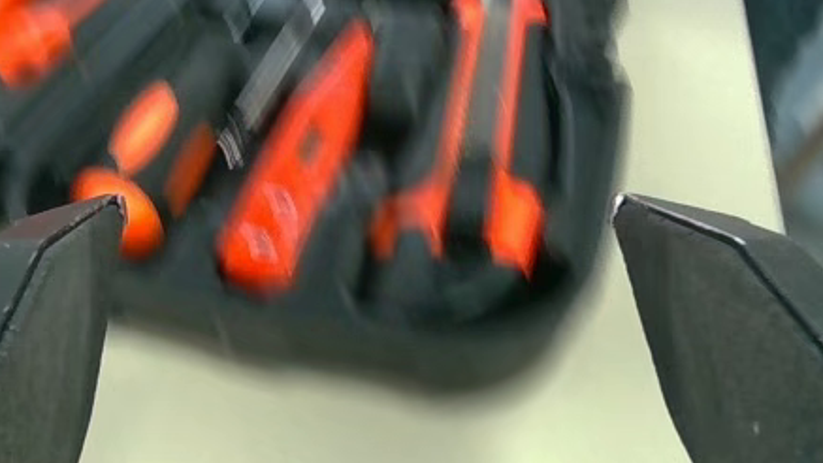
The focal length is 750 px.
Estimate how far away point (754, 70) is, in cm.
25.8
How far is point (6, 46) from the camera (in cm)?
22.5
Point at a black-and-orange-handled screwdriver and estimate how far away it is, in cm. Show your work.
Position in the image: (157, 160)
Edges: (126, 111), (207, 169)
Apparent span = √((207 - 126)² + (169 - 111)²) = 100 px
Physical span ≈ 2.8 cm
Distance from the camera = focal length · physical span / apparent span = 750 · 2.8 / 100 = 21.0 cm
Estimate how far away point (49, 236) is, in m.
0.081
